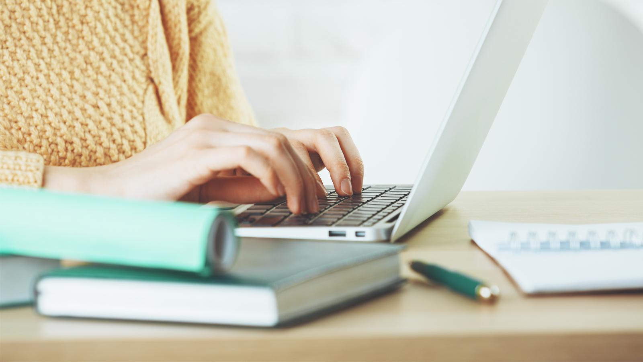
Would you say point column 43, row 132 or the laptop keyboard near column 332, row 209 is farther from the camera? Point column 43, row 132.
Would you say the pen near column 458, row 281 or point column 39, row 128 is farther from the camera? Point column 39, row 128.
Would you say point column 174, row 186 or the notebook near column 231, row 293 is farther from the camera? Point column 174, row 186.
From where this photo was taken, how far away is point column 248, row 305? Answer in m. Roughly 0.499 metres.
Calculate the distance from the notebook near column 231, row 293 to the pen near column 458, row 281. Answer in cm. Roughly 13.6 centimetres.
